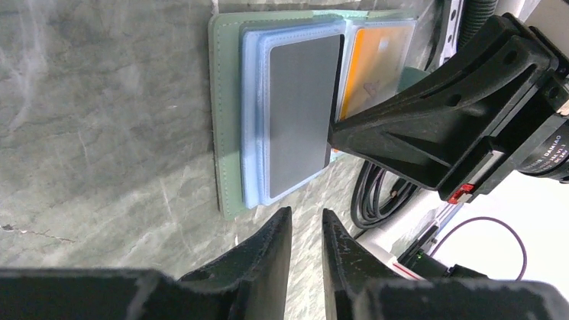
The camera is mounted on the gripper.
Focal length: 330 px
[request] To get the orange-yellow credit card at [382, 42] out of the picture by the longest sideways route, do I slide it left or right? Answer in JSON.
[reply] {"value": "left"}
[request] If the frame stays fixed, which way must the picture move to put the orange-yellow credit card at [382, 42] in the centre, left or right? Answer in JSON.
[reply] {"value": "left"}
